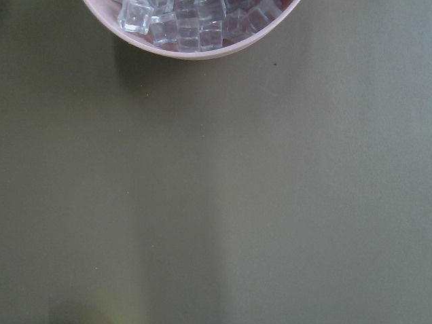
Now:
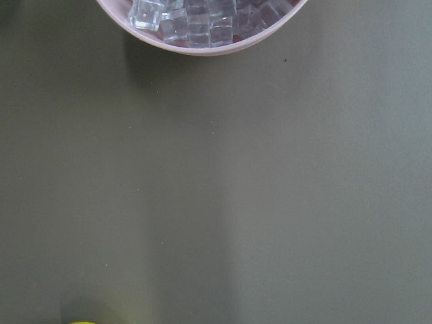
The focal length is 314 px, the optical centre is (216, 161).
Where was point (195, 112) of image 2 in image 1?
[185, 115]
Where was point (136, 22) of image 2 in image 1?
[126, 25]
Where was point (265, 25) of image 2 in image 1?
[255, 29]
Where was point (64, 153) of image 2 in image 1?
[53, 156]
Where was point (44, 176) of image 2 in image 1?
[32, 180]
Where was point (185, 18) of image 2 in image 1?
[174, 22]
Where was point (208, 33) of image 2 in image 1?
[197, 37]
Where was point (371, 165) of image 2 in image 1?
[359, 168]
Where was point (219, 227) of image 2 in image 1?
[209, 230]
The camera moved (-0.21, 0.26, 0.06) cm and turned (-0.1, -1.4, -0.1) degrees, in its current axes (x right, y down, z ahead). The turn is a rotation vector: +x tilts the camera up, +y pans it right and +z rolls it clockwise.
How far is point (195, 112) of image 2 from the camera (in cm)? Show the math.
Match in image 1: (185, 115)
Lens distortion: small
With the camera's turn undone = (185, 115) rotated by (0.1, 1.4, 0.1) degrees = (193, 114)
Parallax in x = 193 - 195 = -2 px, too small to triangulate
Estimated depth: about 33.5 cm
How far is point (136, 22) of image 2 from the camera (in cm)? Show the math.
Match in image 1: (126, 25)
Lens distortion: small
With the camera's turn undone = (126, 25) rotated by (0.1, 1.4, 0.1) degrees = (134, 25)
Parallax in y = 25 - 22 = 3 px, too small to triangulate
Estimated depth: about 26.3 cm
